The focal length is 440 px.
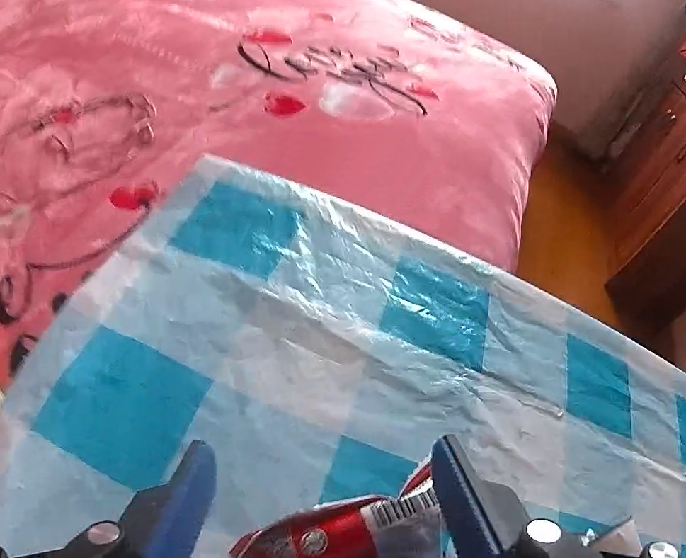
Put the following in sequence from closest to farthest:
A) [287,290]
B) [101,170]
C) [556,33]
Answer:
[287,290], [101,170], [556,33]

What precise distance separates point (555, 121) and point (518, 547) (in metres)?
2.44

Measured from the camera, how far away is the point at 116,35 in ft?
1.90

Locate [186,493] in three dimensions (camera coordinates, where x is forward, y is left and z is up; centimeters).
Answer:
(8.5, 3.5, -4.8)

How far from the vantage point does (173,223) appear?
0.21 metres

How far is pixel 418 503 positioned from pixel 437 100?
0.63m

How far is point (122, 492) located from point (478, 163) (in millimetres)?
523

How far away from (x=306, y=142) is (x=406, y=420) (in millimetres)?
346

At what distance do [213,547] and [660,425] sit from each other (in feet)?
0.89

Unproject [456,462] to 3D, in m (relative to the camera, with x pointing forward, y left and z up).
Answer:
(0.097, -0.028, -0.044)

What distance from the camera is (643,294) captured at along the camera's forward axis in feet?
4.08

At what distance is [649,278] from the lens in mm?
1206

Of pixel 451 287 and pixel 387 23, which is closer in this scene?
pixel 451 287

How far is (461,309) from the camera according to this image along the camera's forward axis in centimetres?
22.7

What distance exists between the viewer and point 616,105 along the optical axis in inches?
69.42

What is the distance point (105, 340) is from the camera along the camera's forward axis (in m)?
0.16

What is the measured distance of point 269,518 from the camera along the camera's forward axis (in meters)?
0.14

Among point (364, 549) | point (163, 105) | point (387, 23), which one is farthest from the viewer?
point (387, 23)

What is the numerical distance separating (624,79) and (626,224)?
0.96 meters

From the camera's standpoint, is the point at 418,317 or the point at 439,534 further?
the point at 418,317

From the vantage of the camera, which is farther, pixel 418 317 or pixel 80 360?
pixel 418 317

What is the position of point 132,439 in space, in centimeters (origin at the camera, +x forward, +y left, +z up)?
(14.1, 7.9, -5.8)

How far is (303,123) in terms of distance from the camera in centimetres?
47.2
